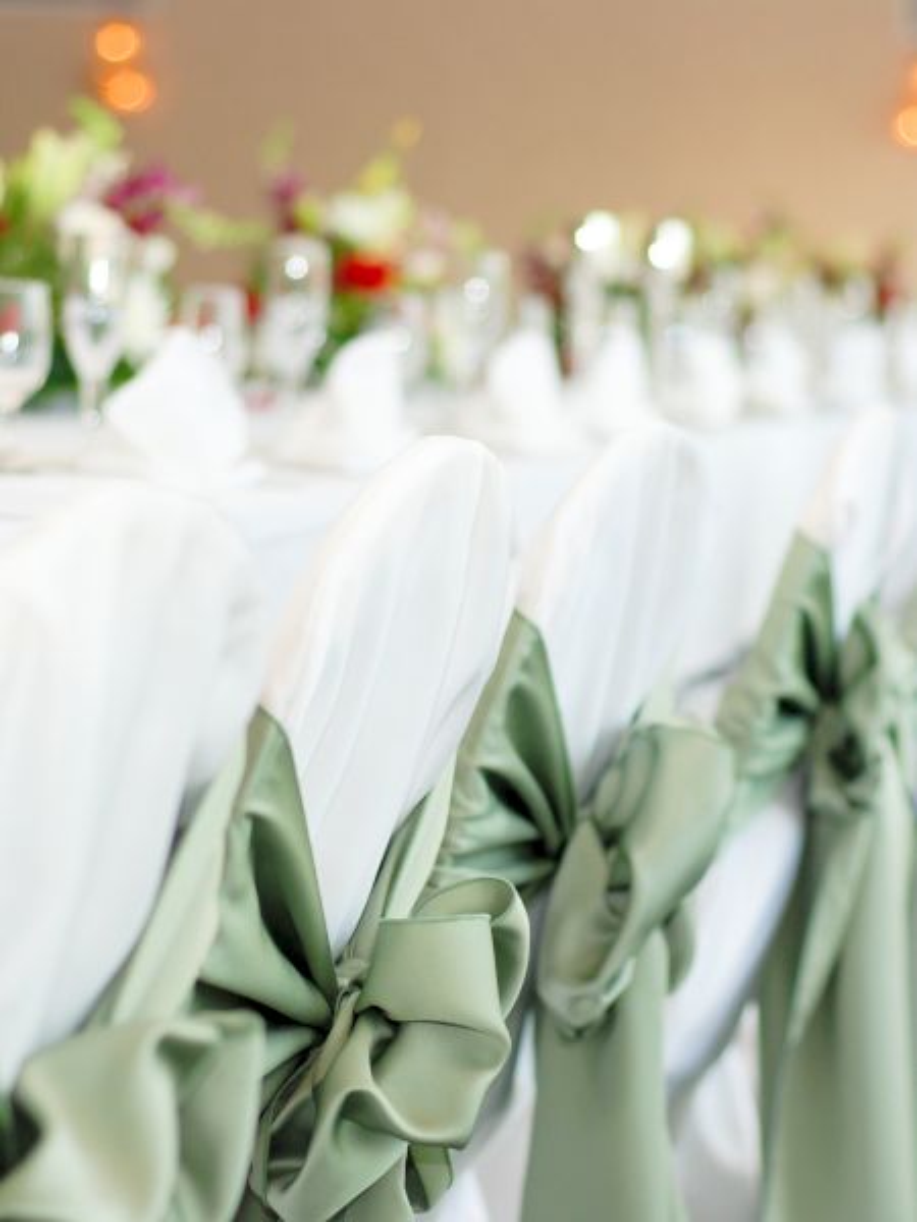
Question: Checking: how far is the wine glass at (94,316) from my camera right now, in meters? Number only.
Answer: 3.002

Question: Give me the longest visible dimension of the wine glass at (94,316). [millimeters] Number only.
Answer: 187

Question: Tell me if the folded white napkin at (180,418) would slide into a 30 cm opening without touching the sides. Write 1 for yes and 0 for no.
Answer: 1

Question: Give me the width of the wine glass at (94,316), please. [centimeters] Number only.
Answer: 5.9

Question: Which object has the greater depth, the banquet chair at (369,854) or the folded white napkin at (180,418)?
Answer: folded white napkin

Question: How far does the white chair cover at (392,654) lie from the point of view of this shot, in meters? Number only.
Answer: 2.085

